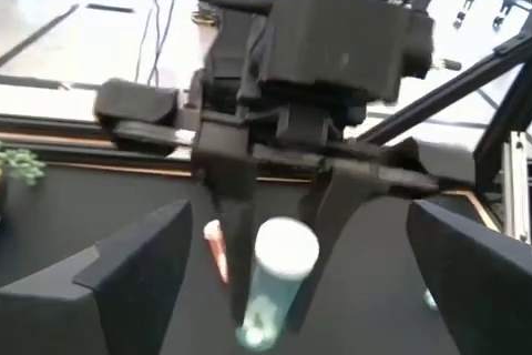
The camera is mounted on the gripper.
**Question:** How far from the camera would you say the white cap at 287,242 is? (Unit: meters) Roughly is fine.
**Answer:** 0.15 m

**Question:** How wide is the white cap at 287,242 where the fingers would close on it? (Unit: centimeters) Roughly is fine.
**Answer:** 3 cm

